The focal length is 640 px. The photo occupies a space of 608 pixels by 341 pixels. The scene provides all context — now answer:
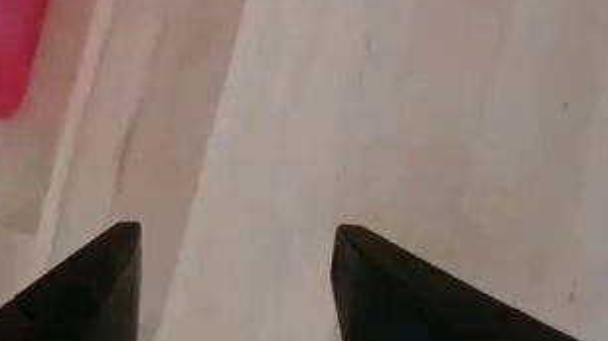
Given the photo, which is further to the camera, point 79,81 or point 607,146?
point 79,81

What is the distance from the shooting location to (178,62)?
37.9 centimetres

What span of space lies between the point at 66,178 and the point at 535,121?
269 millimetres

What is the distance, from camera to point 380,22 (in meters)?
0.368

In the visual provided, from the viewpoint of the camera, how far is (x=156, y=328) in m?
0.373

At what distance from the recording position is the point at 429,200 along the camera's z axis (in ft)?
1.189

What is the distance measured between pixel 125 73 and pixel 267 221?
126 mm

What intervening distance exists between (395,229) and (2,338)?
31.1 centimetres

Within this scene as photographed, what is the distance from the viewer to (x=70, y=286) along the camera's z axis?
0.250ft

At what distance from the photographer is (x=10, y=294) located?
383 mm

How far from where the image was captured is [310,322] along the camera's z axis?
0.366 meters

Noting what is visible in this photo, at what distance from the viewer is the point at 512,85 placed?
36.1cm

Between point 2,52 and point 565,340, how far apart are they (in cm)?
34.9

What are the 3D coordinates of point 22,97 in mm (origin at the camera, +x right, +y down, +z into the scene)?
(-179, -46, 383)

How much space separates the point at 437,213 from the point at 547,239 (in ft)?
0.179

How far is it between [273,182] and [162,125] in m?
0.075

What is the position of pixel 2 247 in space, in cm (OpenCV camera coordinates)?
(-19.2, 5.0, 38.4)

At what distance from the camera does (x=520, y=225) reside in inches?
14.10

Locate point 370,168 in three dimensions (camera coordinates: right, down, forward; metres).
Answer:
(0.035, -0.001, 0.366)
